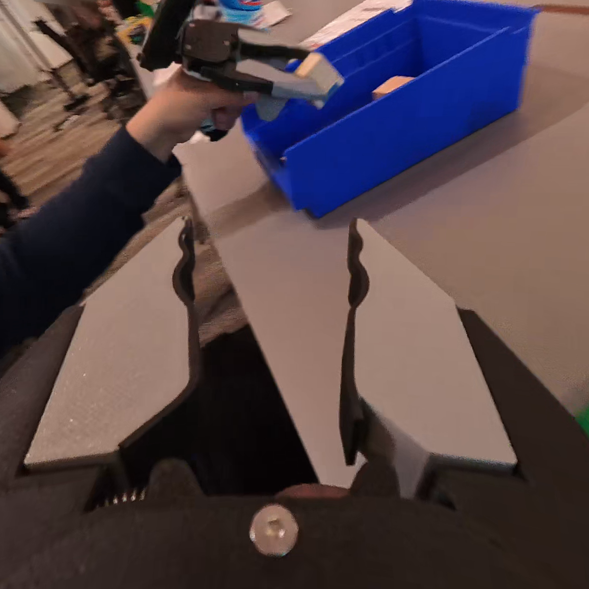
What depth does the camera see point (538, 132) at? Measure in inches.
16.2 in
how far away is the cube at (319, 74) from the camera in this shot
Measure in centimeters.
40.4 cm
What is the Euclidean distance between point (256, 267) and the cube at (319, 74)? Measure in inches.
8.6 in
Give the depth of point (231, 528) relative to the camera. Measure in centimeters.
5.3 cm
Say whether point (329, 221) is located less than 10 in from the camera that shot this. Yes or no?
no
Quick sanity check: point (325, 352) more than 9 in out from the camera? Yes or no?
yes
